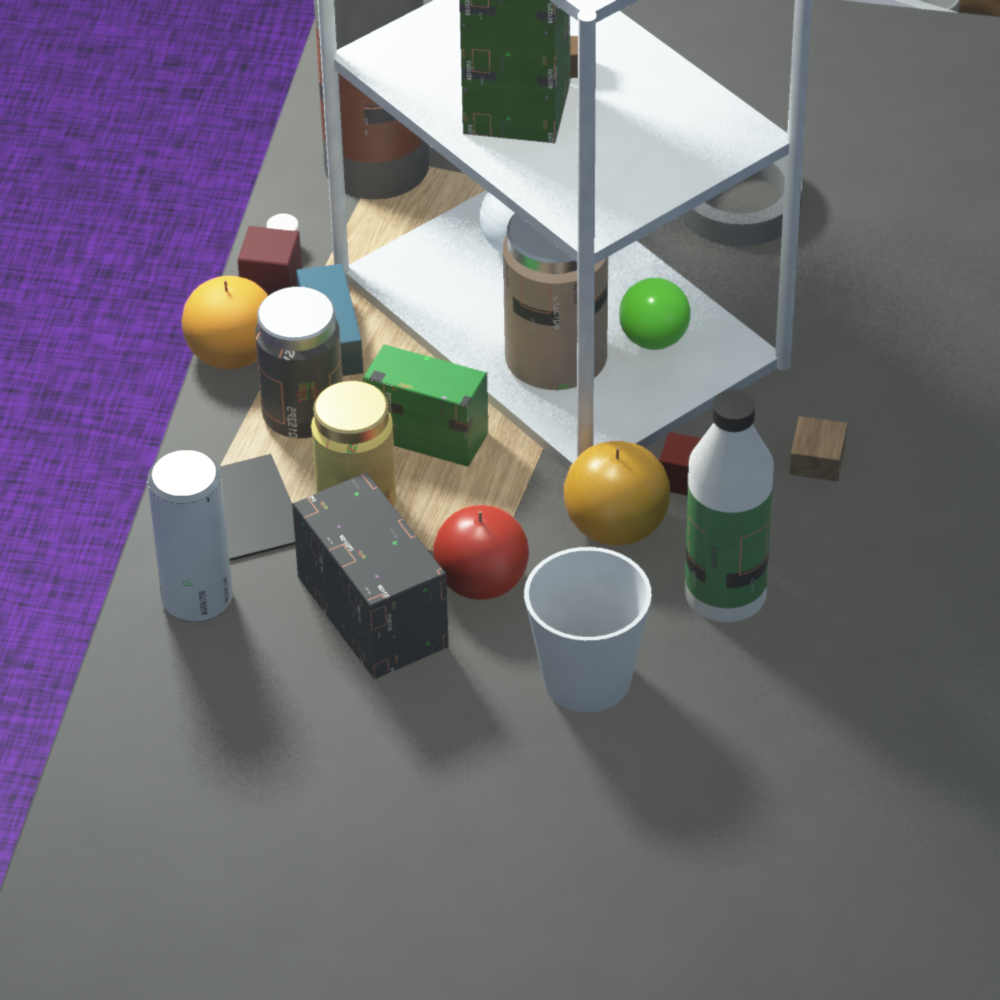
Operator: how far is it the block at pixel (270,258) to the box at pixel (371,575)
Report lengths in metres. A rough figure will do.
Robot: 0.4
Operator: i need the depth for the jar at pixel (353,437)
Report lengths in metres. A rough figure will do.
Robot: 2.7
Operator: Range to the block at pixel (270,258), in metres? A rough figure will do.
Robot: 2.9
